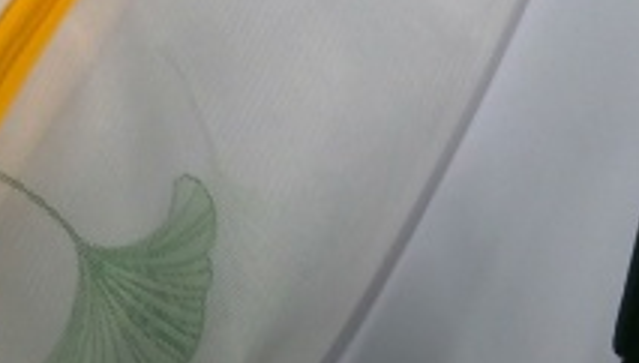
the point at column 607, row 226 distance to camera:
150 mm
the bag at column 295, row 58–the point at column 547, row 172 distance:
61 mm
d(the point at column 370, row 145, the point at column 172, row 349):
61 mm
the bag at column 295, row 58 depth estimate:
146 mm
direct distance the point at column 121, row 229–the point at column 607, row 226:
106 mm
